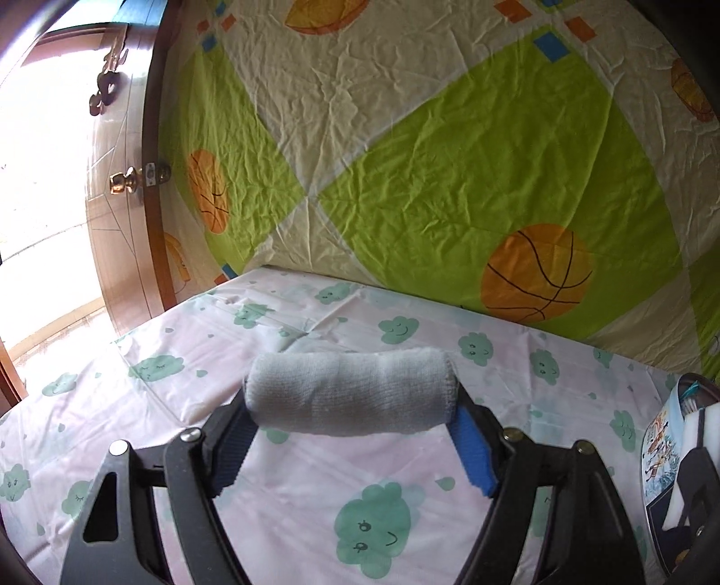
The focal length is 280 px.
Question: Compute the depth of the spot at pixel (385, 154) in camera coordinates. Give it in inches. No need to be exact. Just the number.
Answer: 11

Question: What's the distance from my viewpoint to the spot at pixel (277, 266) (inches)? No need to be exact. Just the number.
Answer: 19

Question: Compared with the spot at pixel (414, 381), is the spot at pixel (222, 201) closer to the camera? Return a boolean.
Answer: False

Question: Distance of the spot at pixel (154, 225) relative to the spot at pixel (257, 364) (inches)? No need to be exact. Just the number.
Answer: 24

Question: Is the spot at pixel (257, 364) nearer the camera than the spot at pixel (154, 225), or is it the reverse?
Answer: spot at pixel (257, 364)

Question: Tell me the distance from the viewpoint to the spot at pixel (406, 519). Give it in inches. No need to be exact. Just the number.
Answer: 5

